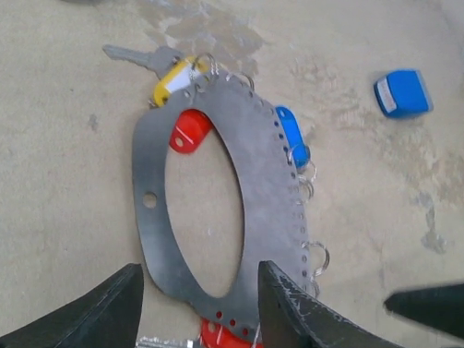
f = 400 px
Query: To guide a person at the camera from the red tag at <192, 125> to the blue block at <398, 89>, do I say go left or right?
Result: right
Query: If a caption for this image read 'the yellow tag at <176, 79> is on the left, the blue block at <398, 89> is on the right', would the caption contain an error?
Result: no
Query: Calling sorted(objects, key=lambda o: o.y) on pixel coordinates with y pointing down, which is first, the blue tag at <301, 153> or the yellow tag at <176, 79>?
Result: the yellow tag
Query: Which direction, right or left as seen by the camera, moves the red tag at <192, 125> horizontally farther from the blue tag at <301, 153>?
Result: left
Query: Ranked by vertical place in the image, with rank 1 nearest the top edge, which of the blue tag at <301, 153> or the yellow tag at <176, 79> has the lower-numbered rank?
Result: the yellow tag
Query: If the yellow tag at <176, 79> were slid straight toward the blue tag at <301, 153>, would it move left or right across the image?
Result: right
